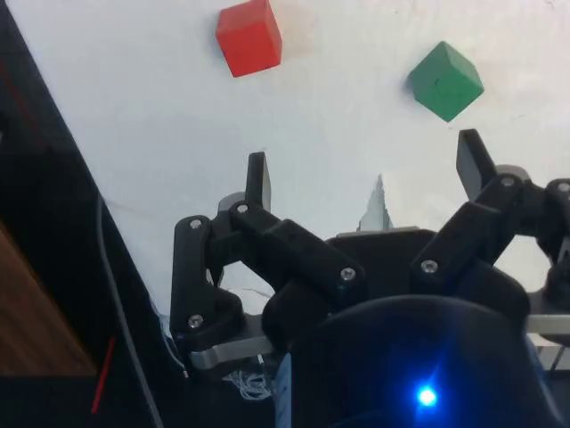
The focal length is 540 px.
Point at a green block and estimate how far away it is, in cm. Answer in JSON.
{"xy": [446, 82], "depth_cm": 53.2}
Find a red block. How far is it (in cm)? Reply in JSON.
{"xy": [248, 36], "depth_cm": 50.5}
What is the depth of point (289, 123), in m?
0.637
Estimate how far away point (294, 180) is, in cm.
70.3
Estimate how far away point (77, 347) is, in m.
1.098
